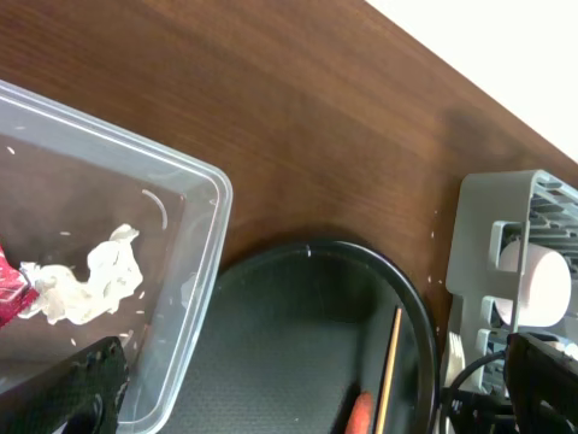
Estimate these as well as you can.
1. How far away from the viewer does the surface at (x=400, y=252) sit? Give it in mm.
485
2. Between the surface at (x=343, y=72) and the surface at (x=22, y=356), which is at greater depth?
surface at (x=343, y=72)
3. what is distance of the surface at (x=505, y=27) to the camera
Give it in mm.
448
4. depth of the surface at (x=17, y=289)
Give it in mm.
295
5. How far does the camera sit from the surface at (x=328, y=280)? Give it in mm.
432
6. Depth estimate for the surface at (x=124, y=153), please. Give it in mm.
283
